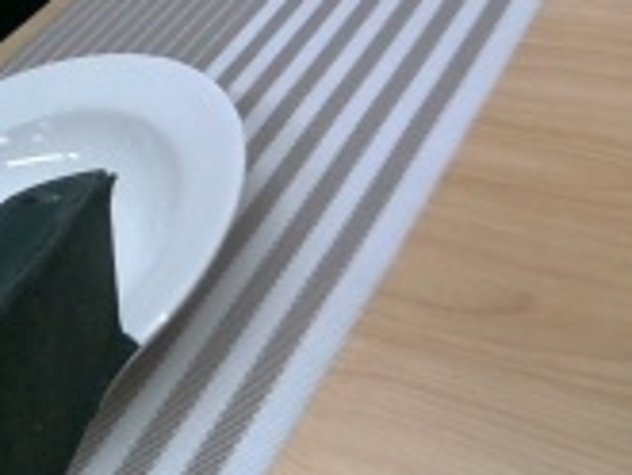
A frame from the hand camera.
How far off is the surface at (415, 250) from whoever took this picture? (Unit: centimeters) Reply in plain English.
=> About 29 centimetres.
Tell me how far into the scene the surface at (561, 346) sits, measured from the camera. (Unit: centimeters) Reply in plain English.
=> 25 centimetres, roughly.
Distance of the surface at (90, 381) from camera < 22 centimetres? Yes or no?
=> Yes.
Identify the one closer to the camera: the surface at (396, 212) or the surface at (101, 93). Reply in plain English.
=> Closer: the surface at (396, 212)
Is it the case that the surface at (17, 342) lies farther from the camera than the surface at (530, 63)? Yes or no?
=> No.
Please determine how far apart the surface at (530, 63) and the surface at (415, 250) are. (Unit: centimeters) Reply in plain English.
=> roughly 11 centimetres
